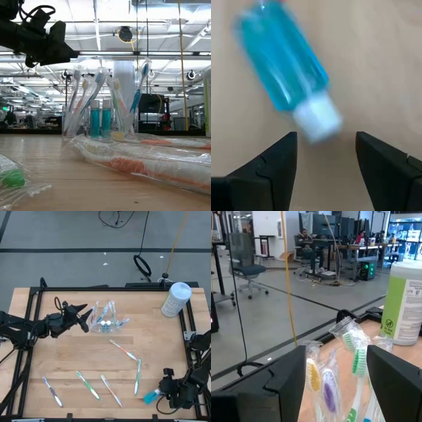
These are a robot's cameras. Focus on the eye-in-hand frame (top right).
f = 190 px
Per the wrist feed, pointing the jaws at the white cap at (319, 117) needs a move up.
The white cap at (319, 117) is at a depth of 103 millimeters.
I need to move sideways to line up with the white cap at (319, 117), and the move is 4 millimeters left.
